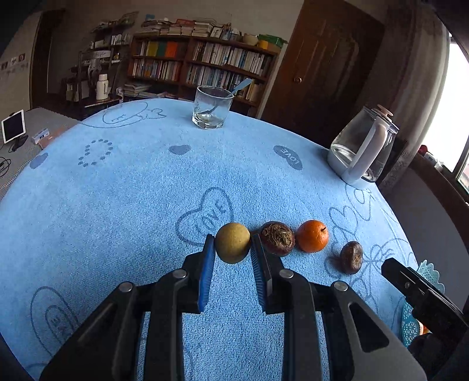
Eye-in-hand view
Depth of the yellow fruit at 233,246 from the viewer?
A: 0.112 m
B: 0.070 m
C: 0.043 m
A
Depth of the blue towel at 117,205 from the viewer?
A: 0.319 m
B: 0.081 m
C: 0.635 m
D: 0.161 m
D
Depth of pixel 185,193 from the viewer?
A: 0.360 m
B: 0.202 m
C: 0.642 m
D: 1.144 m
B
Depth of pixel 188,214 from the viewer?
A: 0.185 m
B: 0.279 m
A
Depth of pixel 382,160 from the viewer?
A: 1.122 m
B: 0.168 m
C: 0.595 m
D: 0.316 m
D
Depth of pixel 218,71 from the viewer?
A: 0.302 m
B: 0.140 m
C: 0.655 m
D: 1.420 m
D
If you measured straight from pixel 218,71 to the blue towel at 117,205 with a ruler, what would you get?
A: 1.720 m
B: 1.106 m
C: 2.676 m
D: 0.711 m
A
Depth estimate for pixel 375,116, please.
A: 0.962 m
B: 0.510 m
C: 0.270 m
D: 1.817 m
C
